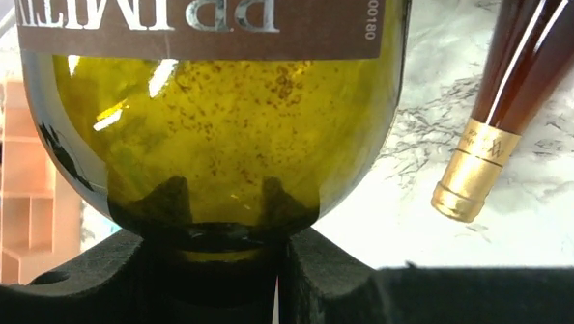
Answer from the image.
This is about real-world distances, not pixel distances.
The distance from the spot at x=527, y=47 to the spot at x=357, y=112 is 7.9 inches.
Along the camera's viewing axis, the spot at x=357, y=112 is 3.4 inches out.
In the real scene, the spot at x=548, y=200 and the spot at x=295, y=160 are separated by 10.6 inches, point to point.
